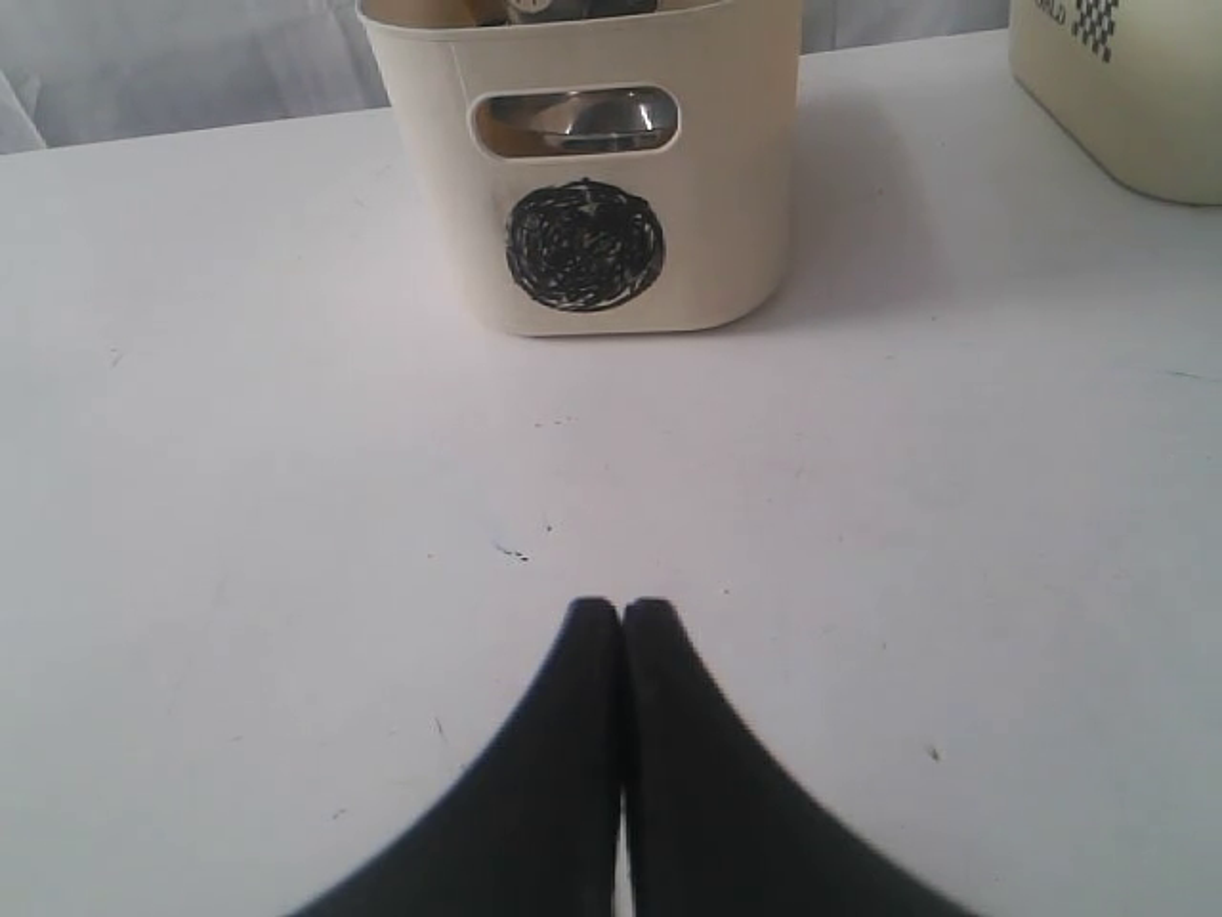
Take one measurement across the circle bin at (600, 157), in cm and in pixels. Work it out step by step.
Actual size ≈ 15.4 cm
Edge pixels: (417, 168), (789, 168)
Apparent size = 789 - 417 = 372 px
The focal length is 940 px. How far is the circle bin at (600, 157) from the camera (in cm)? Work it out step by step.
Distance = focal length · actual size / apparent size = 940 · 15.4 / 372 = 38.9 cm
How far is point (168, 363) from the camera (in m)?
0.46
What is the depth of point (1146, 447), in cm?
33.9
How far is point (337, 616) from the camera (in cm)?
31.9
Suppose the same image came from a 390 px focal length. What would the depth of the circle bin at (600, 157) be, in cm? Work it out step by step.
Distance = focal length · actual size / apparent size = 390 · 15.4 / 372 = 16.1 cm
